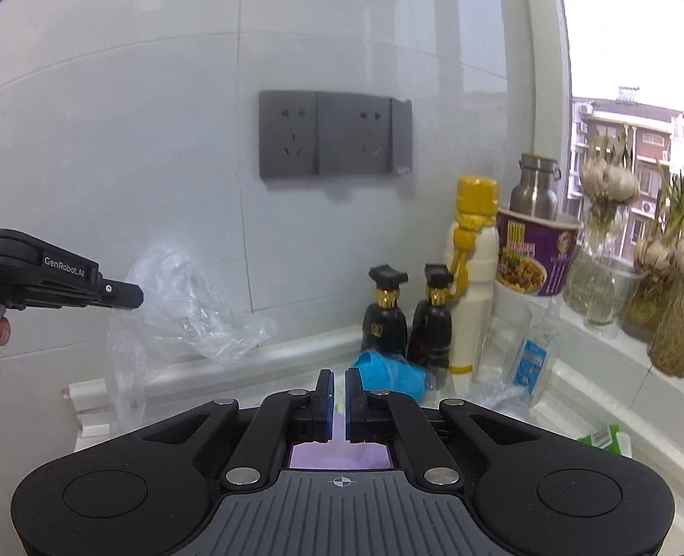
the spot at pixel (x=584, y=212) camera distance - 33 cm
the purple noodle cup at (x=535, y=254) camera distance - 37 cm
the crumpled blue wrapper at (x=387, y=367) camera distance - 32 cm
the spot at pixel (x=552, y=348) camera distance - 32 cm
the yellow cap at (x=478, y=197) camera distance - 34 cm
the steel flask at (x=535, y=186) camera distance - 39 cm
